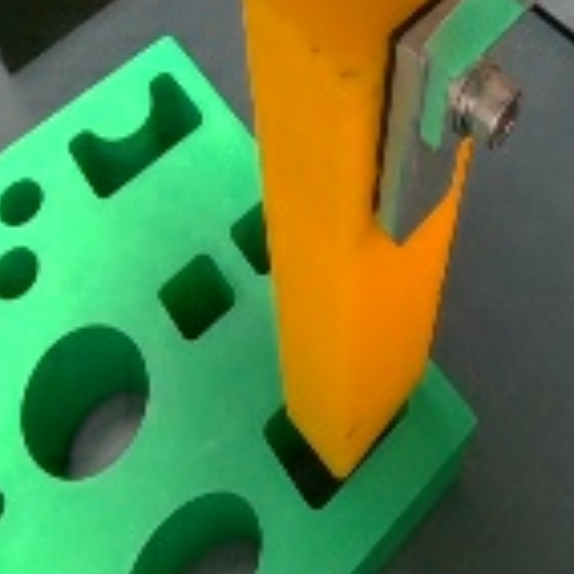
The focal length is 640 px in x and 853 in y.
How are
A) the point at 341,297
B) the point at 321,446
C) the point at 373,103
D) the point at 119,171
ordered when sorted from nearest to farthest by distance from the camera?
the point at 373,103, the point at 341,297, the point at 321,446, the point at 119,171

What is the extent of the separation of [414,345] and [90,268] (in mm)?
156

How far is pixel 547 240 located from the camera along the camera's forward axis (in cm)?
34.4

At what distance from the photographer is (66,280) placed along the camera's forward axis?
0.290 metres

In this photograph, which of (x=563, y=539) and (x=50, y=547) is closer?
(x=50, y=547)

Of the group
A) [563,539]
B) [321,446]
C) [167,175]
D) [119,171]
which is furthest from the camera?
[119,171]

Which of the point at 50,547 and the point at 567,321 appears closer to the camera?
the point at 50,547

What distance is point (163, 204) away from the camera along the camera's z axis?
0.305 metres

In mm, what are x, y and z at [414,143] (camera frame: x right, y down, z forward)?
(24, -21, 120)

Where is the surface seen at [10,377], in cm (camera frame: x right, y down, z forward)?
(-11.7, 2.9, 27.1)

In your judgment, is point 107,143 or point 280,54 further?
point 107,143

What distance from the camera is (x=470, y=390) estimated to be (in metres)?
0.311

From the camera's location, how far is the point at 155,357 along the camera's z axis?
10.70 inches

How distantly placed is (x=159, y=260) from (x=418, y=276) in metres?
0.146

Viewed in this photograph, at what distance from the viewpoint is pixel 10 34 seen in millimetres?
404

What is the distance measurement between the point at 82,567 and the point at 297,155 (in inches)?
6.32

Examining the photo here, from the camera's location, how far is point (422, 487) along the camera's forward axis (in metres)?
0.244

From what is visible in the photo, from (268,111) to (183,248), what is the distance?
6.35 inches

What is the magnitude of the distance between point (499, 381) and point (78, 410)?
0.674ft

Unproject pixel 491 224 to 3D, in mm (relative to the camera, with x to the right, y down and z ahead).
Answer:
(115, -26, 351)

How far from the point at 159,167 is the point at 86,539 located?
0.137 metres

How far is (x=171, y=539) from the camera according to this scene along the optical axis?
0.255m

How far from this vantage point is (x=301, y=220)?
15.3 cm
